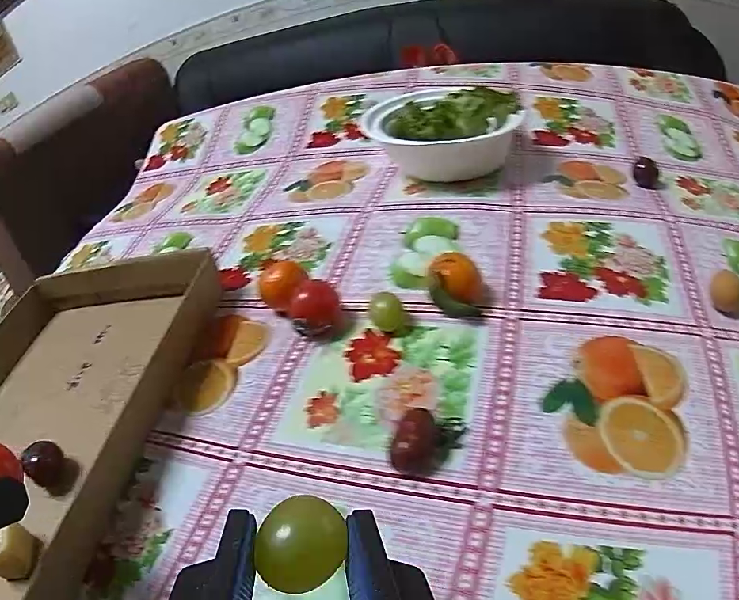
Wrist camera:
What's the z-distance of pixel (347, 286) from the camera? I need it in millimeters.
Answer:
332 millimeters
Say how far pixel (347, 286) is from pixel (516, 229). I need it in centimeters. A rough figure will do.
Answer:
13 centimeters
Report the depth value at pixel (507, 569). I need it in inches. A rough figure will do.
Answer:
6 inches
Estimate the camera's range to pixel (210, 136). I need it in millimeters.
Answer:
596 millimeters
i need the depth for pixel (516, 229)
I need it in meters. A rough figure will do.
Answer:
0.35 meters
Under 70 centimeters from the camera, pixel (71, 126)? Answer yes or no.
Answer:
No
